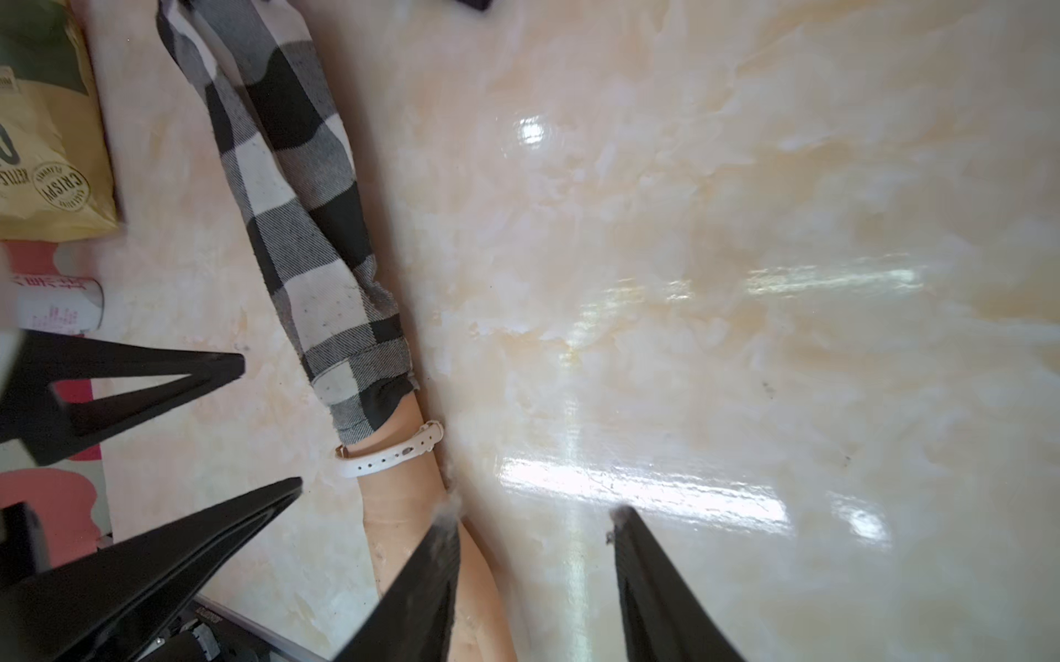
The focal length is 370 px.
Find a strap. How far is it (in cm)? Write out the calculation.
Location: (362, 465)
Endpoints: (342, 463), (443, 435)
Span in pixels = √((443 - 342)² + (463 - 435)²) = 105 px
Actual span ≈ 5.9 cm
Distance = focal length · actual span / span in pixels = 370 · 5.9 / 105 = 20.8 cm
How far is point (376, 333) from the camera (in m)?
0.21
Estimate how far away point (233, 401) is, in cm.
33.7
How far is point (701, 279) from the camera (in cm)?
16.5
